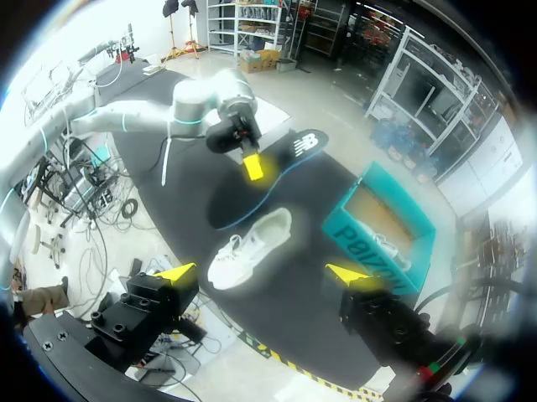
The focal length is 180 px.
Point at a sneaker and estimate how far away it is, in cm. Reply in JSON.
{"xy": [252, 246], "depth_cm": 39.4}
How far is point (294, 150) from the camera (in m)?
0.29
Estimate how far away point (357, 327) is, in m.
0.06
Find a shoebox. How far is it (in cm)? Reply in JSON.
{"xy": [382, 227], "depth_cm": 58.1}
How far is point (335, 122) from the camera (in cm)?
209.7
